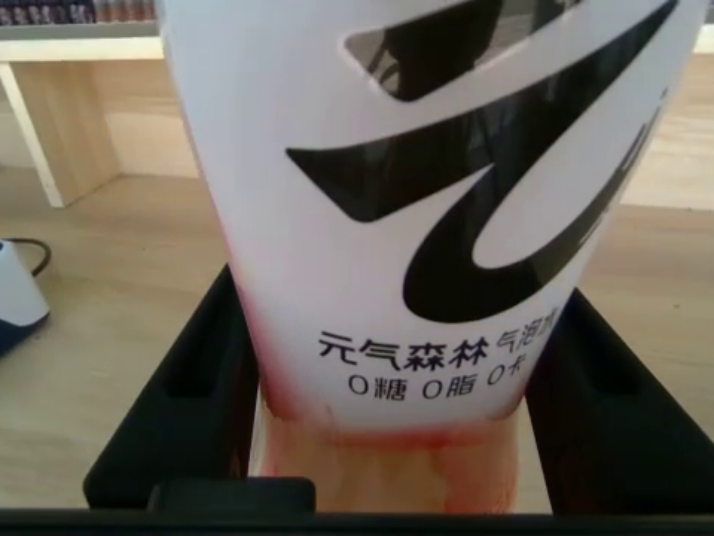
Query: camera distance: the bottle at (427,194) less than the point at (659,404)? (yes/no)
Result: Yes.
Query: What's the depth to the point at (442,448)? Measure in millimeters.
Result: About 86 millimeters.
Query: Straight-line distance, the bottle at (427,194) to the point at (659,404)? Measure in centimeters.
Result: About 5.4 centimeters.
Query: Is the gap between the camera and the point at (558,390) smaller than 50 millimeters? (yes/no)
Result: No.
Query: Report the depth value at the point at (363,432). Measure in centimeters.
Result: About 8.3 centimeters.
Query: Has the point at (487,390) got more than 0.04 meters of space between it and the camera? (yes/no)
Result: Yes.
